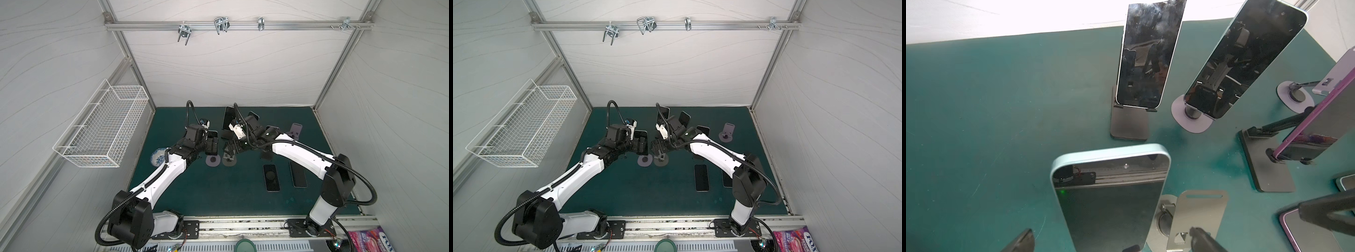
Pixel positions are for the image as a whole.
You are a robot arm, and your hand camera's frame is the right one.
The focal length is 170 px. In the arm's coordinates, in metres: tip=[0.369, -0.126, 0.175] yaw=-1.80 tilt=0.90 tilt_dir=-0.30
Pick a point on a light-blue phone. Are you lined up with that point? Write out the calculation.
Light-blue phone: pixel (1110, 204)
Spot straight below the gripper: (1104, 235)
Offset right in the image ≈ 0.001 m
Offset up in the image ≈ 0.020 m
Image right, in the arm's axes = (cos(yaw), sin(yaw)) = (cos(-1.80), sin(-1.80)) = (-0.227, -0.974)
Image up, in the arm's axes = (-sin(yaw), cos(yaw)) = (0.974, -0.227)
Move = offset right × image right + offset up × image up = 0.001 × (-0.227, -0.974) + 0.020 × (0.974, -0.227) = (0.019, -0.006) m
Target = tip + move = (0.369, -0.126) + (0.019, -0.006) = (0.388, -0.132) m
Distance to move = √(0.019² + (-0.006)²) = 0.01992 m
Lined up (within 0.02 m)? 0.01992 < 0.02, so yes
